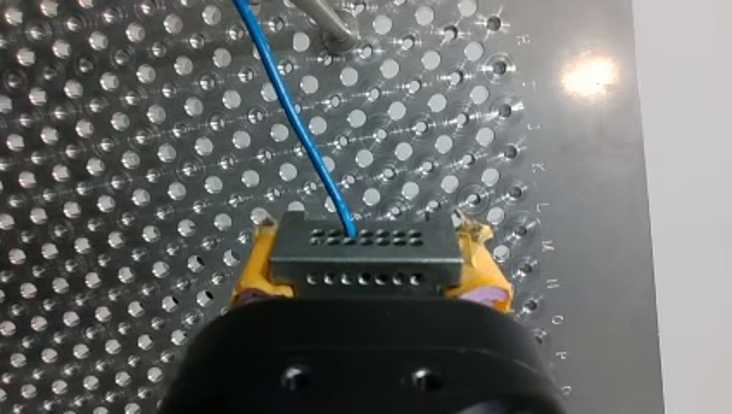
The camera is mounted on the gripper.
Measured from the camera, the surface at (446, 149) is 11 in away.
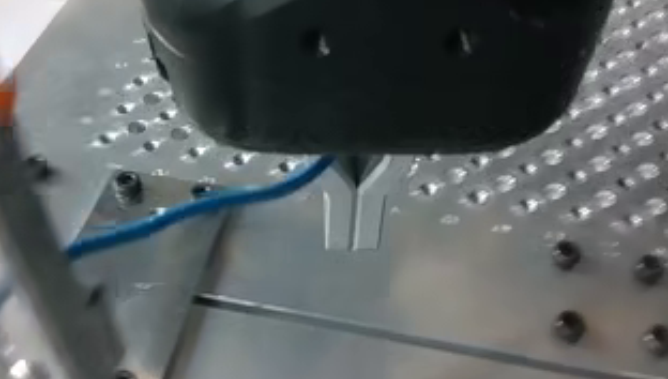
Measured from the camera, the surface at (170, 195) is 10 in away.
